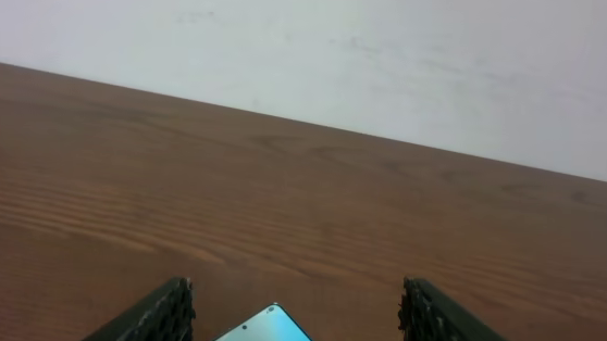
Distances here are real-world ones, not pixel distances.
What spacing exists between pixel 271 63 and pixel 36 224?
39.2 centimetres

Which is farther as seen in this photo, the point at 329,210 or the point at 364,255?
the point at 329,210

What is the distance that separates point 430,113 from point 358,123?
12.4 cm

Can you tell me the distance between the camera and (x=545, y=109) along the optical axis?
2.021 ft

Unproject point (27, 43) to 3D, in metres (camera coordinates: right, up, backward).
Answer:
(-0.444, 0.204, -0.554)

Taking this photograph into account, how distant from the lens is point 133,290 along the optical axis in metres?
0.27

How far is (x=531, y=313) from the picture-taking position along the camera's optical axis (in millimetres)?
342

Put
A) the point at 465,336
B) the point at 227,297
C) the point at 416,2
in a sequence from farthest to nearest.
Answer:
the point at 416,2, the point at 227,297, the point at 465,336

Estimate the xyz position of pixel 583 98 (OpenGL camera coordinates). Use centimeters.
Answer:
(47.6, 12.3, -60.7)

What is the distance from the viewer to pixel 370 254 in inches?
14.38

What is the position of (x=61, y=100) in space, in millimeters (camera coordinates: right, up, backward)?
(-354, 103, -506)

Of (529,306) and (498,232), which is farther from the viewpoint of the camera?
(498,232)

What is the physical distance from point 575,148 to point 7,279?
83.4 centimetres

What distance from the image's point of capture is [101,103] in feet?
1.71

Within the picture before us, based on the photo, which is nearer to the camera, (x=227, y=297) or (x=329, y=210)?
(x=227, y=297)

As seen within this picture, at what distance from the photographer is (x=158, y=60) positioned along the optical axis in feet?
1.86

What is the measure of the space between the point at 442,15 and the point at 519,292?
40.1 centimetres

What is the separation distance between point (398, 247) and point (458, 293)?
73mm

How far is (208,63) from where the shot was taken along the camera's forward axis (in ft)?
1.87

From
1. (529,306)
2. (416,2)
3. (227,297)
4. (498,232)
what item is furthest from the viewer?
(416,2)

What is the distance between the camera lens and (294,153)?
0.51m

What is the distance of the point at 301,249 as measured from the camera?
351 mm

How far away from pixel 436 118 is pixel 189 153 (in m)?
0.42
